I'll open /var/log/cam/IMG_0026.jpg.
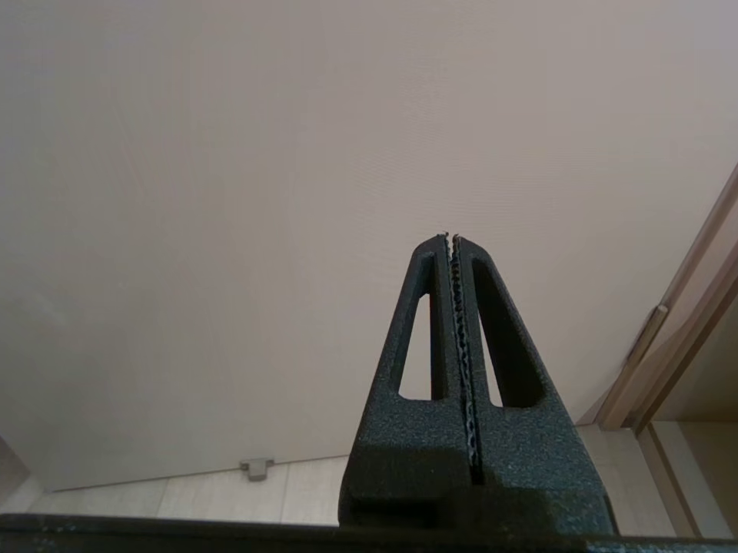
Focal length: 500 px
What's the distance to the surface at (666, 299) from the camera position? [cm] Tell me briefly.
Around 63.4 cm.

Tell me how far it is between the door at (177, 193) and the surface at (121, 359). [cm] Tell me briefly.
26.5 cm or so.

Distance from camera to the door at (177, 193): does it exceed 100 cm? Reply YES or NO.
NO

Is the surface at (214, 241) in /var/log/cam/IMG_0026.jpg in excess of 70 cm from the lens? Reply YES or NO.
NO

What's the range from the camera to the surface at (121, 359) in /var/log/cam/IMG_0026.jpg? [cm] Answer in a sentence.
I'd say 63.3 cm.

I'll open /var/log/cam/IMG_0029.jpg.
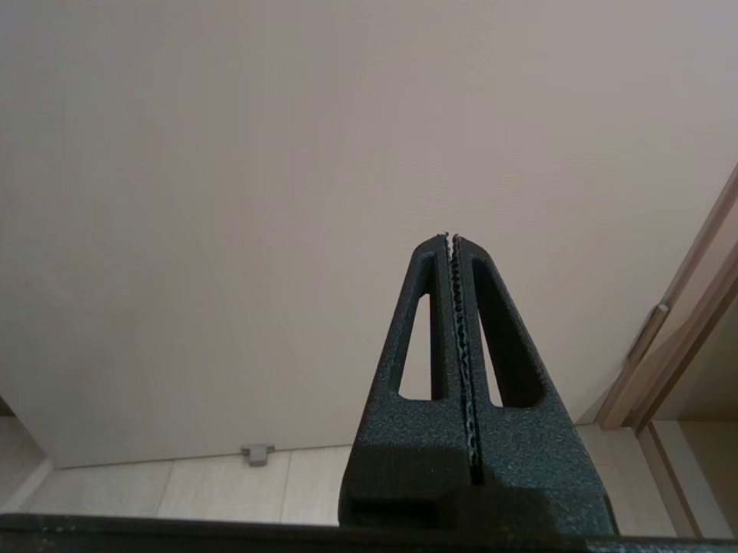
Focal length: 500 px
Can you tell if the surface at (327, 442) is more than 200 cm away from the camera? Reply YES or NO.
NO

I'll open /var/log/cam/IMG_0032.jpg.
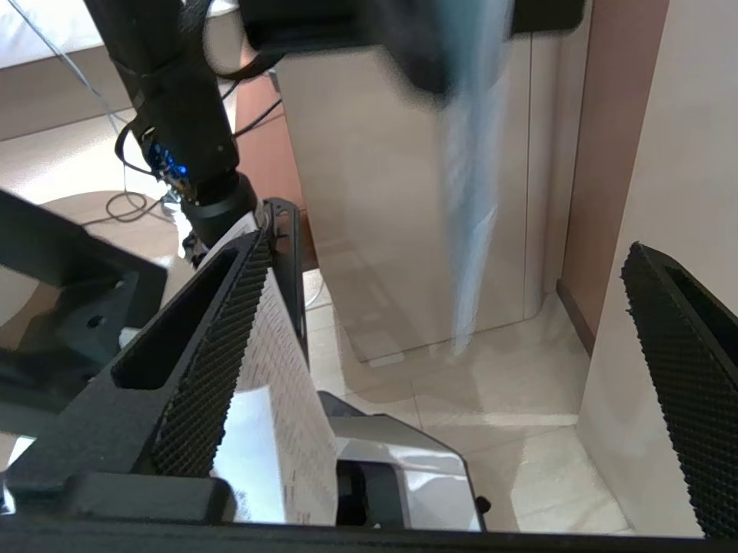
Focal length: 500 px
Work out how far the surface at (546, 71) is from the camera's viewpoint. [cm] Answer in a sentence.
That's 73.2 cm.

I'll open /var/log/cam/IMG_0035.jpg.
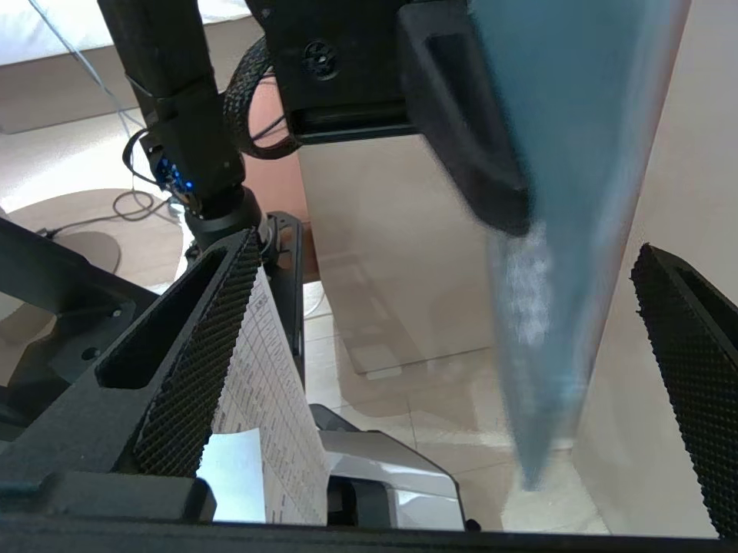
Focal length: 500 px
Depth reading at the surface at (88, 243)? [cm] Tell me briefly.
Roughly 160.1 cm from the viewpoint.

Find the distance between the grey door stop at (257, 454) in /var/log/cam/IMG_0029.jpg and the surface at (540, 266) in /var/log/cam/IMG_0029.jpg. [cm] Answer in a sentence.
That's roughly 51.6 cm.

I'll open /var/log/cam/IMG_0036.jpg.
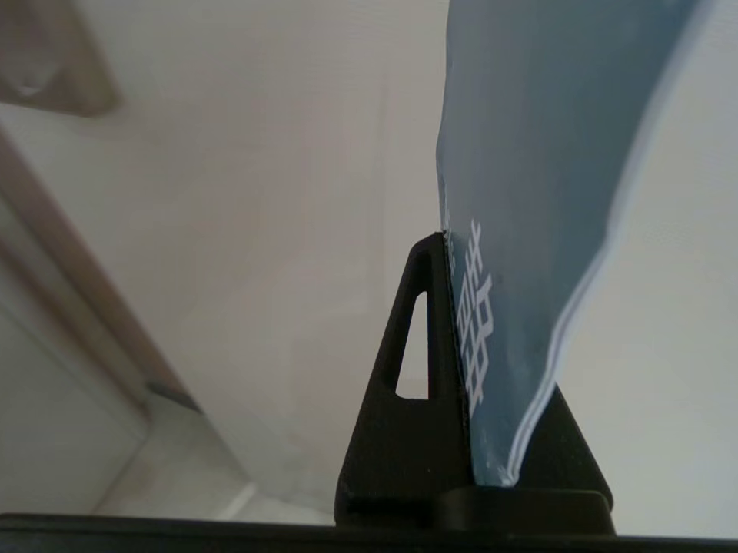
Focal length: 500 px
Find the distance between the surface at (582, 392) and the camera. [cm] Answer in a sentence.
It's roughly 29.3 cm from the lens.

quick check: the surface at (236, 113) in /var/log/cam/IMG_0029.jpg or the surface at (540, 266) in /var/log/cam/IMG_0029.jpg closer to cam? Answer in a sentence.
I'd say the surface at (236, 113) in /var/log/cam/IMG_0029.jpg.

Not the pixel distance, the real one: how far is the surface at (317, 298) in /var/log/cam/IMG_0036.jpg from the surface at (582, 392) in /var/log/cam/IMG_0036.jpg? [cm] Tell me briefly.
Best guess: 17.6 cm.

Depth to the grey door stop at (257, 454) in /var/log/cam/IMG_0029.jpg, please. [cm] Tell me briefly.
Roughly 78.4 cm from the viewpoint.

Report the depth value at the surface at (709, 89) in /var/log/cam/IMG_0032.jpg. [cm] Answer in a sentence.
The camera is 31.3 cm from the surface at (709, 89) in /var/log/cam/IMG_0032.jpg.

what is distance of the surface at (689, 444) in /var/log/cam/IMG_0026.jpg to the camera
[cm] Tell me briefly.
Roughly 77.5 cm.

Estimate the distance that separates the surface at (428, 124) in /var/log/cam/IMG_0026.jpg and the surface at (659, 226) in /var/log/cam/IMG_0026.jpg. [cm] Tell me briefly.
Somewhere around 30.2 cm.

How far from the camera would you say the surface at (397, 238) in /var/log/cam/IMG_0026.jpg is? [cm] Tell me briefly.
Maybe 53.4 cm.

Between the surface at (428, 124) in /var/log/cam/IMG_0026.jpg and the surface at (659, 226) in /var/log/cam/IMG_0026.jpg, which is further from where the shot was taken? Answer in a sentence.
That's the surface at (659, 226) in /var/log/cam/IMG_0026.jpg.

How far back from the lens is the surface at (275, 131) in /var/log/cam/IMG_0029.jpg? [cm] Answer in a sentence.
It's roughly 44.9 cm from the lens.

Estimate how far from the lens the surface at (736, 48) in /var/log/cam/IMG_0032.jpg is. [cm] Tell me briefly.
Estimated at 28.3 cm.

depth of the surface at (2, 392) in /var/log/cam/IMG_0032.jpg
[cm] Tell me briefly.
19.9 cm, roughly.

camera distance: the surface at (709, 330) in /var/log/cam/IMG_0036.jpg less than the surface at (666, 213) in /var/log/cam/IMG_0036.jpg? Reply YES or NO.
NO

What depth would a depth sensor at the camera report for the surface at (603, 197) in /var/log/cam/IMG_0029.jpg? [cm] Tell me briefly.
Estimated at 51.6 cm.

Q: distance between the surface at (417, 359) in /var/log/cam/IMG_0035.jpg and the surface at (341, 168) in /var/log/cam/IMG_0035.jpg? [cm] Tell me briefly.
Roughly 48.4 cm in a straight line.

